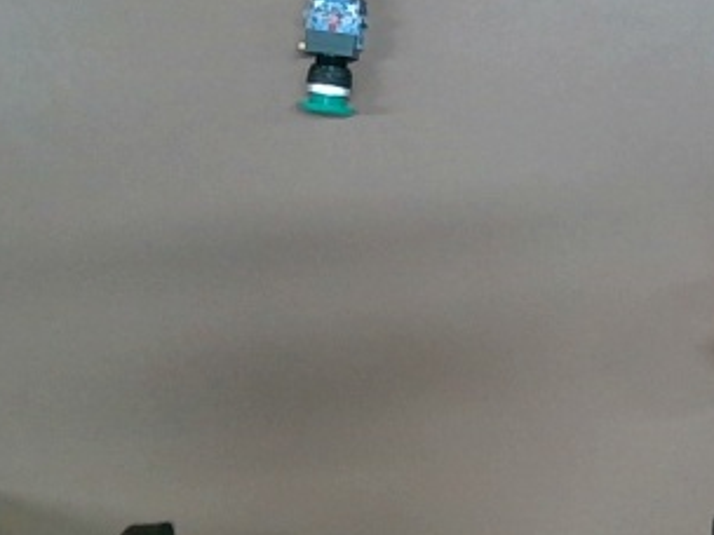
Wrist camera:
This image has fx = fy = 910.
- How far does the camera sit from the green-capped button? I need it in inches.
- 23 in
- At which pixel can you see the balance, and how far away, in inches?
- No balance in view, so I can't say.
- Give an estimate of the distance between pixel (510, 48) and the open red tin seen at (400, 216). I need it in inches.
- I can't answer that: there isn't an open red tin in the photo.
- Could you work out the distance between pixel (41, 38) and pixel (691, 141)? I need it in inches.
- 18 in
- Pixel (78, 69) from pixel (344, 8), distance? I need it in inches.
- 8 in
